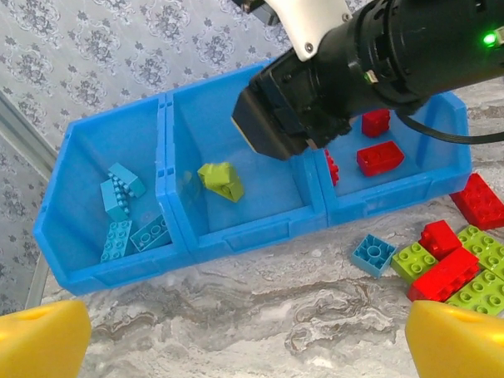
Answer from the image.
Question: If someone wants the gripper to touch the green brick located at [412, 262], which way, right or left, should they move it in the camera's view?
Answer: right

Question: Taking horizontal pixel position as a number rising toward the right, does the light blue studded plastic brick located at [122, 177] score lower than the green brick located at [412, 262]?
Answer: yes

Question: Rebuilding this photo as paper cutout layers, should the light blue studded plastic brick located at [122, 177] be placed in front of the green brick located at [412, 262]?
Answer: no

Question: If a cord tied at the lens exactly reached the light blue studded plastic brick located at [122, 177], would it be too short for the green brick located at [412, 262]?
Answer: no

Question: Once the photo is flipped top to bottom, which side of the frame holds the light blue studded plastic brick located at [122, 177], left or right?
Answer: left

